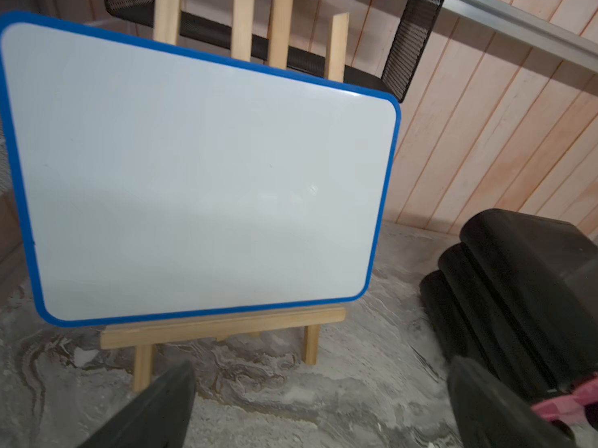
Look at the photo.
How far away from the viewer does the blue-framed whiteboard located at (193, 170) sit? Report lengths in centimetres. Roughly is fine. Number only.
=> 20
What depth does the camera see the wooden easel located at (221, 330) at? Report lengths in centimetres. Roughly is fine. Number only.
=> 25
How wide is the blue-framed whiteboard located at (193, 170) from the gripper's point of view? Report lengths in centimetres. Roughly is fine. Number only.
=> 19
What is the direct line distance between the wooden easel located at (221, 330) and the blue-framed whiteboard located at (193, 170)? Report lengths in centimetres. Roughly is fine. Number only.
=> 14
